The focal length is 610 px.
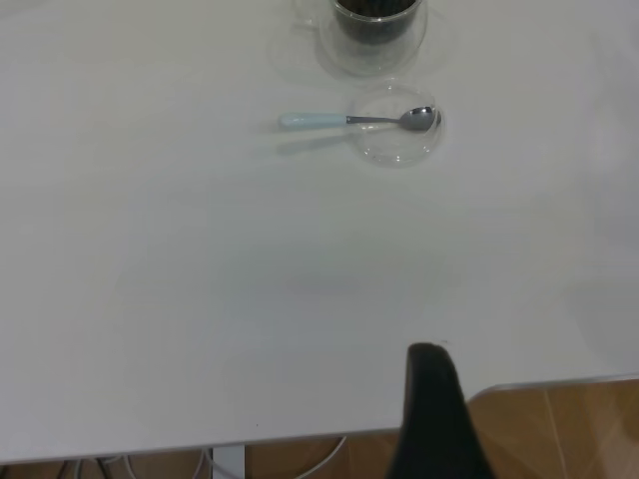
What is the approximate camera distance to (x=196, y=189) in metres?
0.54

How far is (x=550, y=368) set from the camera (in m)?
0.46

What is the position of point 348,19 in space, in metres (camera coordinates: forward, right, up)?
(0.522, 0.019, 0.193)

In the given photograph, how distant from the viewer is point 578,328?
1.557ft

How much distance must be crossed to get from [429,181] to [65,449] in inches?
14.03

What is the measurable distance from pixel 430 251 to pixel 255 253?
0.15m

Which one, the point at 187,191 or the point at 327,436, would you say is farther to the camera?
the point at 187,191

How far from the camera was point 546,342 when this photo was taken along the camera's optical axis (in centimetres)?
47.0

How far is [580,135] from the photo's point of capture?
1.812ft

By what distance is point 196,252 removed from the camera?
0.51 metres

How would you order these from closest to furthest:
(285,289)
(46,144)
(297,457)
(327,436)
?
(327,436) < (285,289) < (46,144) < (297,457)

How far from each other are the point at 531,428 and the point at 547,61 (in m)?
0.82

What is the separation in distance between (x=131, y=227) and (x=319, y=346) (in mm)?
192

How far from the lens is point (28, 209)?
1.739 feet

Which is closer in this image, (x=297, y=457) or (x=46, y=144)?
(x=46, y=144)

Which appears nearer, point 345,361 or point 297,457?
point 345,361

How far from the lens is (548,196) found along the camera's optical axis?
0.53 m

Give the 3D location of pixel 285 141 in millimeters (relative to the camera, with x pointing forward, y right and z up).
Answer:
(557, -38, 96)

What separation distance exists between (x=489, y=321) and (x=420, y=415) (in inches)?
15.63

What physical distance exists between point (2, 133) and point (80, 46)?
0.12m

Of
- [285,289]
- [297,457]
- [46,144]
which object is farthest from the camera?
[297,457]

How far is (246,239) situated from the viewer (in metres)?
0.51

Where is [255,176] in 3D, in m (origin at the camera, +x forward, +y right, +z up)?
(0.540, -0.063, 0.063)
